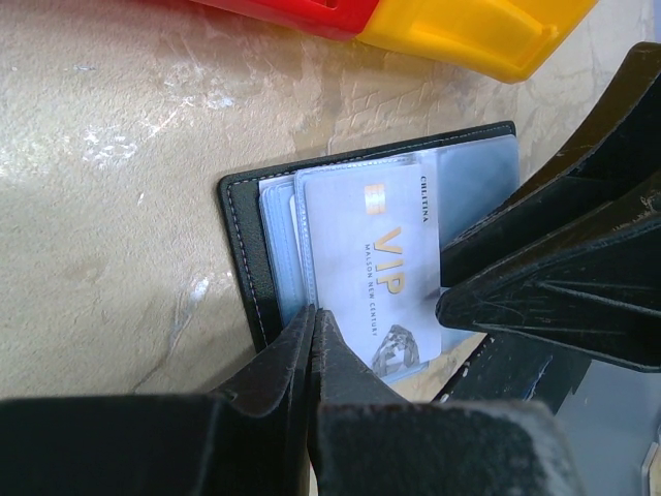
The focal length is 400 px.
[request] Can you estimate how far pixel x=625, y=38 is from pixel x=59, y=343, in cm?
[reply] My estimate is 53.5 centimetres.
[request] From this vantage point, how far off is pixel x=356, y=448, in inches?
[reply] Looks like 1.2 inches.
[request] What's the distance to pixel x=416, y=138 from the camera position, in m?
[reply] The depth is 0.193 metres.
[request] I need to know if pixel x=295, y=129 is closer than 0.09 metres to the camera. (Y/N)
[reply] N
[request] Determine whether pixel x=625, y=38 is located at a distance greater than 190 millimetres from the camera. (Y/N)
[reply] Y
